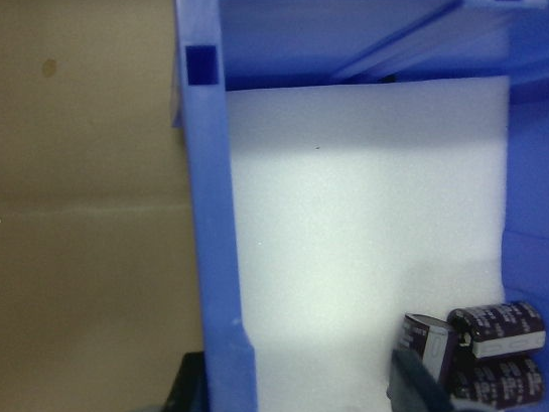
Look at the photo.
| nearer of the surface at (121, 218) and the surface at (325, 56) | The surface at (325, 56) |
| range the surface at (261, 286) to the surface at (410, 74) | 14 centimetres |
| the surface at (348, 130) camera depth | 26 centimetres |
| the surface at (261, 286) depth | 26 centimetres |
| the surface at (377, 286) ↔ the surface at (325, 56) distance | 14 centimetres |
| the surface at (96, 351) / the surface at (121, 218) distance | 8 centimetres |
